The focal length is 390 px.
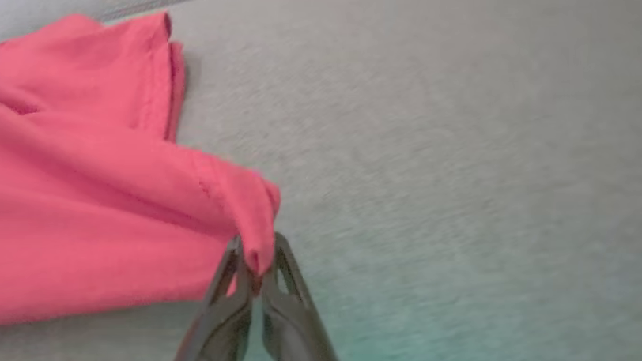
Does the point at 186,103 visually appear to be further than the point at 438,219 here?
Yes

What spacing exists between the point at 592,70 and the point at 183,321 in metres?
0.222

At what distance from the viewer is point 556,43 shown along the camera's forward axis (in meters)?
0.235

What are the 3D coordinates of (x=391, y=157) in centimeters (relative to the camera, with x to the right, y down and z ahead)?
(2.8, -0.9, 16.8)

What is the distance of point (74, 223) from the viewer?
12.7 centimetres

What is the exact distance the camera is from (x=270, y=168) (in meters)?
0.164

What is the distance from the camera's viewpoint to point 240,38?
0.252 meters

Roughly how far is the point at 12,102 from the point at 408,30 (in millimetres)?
228

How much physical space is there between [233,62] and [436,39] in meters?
0.115

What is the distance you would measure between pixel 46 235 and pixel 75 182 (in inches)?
1.00

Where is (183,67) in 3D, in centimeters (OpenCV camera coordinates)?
(-7.6, -6.2, 21.0)

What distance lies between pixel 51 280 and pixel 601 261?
0.180 metres

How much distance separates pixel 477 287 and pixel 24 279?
149mm

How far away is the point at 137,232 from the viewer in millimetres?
126

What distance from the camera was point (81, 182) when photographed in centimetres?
14.1

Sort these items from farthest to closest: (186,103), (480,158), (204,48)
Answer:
(204,48) → (186,103) → (480,158)

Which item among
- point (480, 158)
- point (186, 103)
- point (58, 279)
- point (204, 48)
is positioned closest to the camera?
point (58, 279)

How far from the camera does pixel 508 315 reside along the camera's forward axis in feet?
0.411

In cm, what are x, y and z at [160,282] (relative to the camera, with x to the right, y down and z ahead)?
(-5.0, 3.2, 11.4)

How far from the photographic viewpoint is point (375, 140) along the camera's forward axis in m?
0.176

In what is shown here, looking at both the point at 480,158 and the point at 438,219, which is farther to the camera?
the point at 480,158

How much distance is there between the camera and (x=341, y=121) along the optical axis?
0.185m
